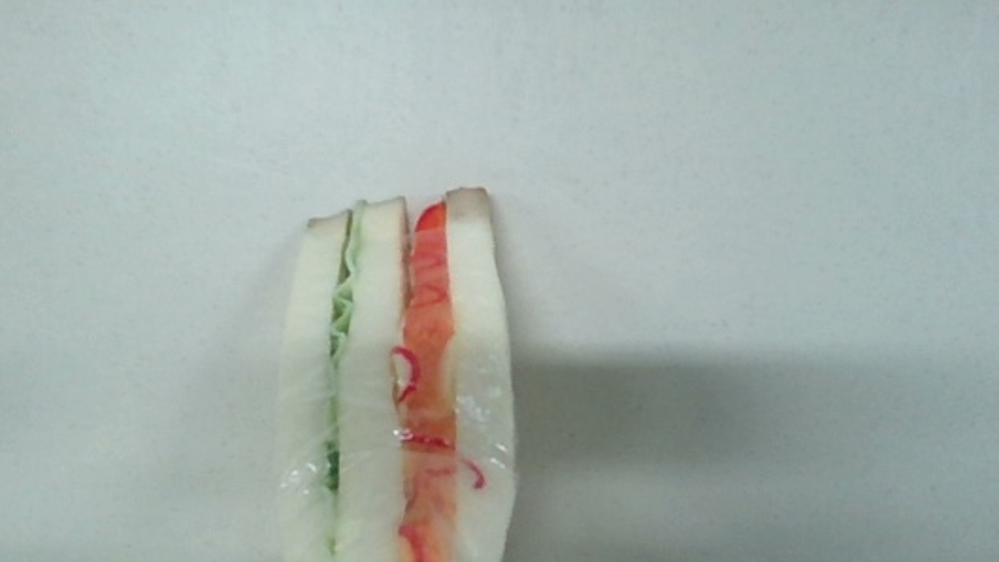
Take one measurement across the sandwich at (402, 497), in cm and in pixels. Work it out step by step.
Real size ≈ 4.5 cm
Edge pixels: (279, 497), (515, 497)
Size in pixels = 515 - 279 = 236 px
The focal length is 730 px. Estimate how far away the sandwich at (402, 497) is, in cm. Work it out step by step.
Distance from the camera = focal length × real size / size in pixels = 730 × 4.5 / 236 = 13.9 cm
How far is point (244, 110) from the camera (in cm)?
19.5
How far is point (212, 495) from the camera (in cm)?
21.5
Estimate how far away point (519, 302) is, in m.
0.202
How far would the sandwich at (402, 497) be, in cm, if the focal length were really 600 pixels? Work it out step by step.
Distance from the camera = focal length × real size / size in pixels = 600 × 4.5 / 236 = 11.4 cm
